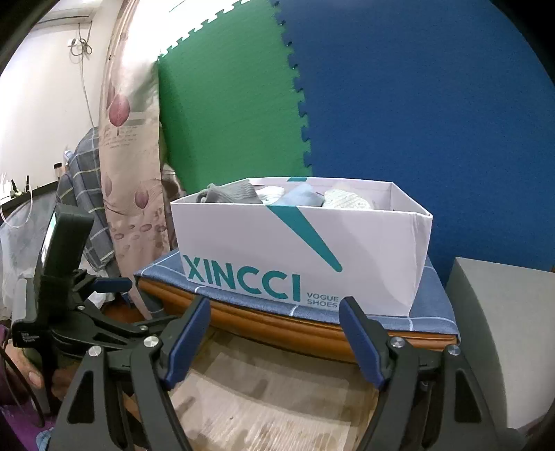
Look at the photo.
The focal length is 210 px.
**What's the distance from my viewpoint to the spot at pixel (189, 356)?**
83 mm.

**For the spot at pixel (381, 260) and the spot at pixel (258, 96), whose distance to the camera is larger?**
The spot at pixel (258, 96).

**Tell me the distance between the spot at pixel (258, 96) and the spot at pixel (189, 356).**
678 mm.

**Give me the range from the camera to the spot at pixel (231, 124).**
637 mm.

